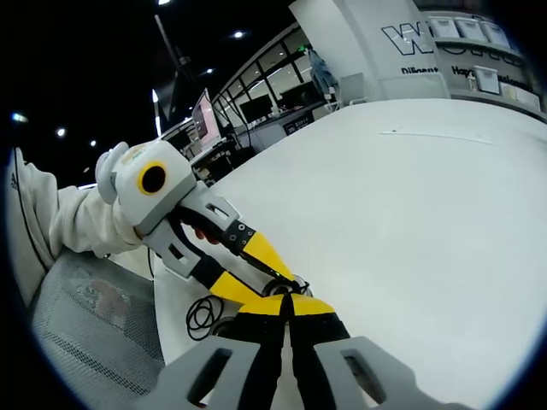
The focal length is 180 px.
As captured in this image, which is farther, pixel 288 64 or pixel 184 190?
pixel 288 64

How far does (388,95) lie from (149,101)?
4597mm

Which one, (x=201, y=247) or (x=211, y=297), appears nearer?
(x=211, y=297)

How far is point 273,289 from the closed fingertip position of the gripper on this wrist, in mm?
16

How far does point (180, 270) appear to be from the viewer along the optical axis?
12.4cm

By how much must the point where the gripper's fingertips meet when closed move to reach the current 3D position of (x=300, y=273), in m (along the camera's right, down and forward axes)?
(0.013, -0.001, 0.039)

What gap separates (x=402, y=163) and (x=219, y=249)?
1.031ft

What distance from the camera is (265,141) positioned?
232.7 cm

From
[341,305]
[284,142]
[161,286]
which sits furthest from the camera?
[284,142]

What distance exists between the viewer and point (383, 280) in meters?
0.120

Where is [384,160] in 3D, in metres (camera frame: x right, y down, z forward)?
(0.173, -0.084, 0.264)

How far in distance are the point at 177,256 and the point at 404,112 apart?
28.06 inches

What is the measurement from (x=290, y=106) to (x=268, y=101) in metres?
0.370

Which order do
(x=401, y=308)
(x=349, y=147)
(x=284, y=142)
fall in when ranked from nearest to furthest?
1. (x=401, y=308)
2. (x=349, y=147)
3. (x=284, y=142)

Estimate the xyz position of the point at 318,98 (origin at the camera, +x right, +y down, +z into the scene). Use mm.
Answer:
(518, -1592, 2206)

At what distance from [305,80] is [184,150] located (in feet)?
9.726

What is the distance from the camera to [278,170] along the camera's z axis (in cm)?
42.7

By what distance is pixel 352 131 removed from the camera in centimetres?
46.4

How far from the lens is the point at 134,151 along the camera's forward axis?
4.24 inches

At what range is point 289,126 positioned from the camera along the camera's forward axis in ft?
6.776

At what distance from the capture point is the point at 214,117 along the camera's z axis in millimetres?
633

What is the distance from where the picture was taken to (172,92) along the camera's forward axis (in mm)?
518

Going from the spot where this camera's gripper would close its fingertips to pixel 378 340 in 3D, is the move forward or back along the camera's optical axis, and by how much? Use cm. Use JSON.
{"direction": "back", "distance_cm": 4.1}

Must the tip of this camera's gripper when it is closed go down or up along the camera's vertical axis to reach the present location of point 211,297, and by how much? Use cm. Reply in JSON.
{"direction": "down", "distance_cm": 4.1}

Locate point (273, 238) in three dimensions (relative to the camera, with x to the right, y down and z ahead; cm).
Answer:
(-1.1, 3.7, 22.7)

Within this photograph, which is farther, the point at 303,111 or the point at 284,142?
the point at 303,111

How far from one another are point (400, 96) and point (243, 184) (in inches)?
38.99
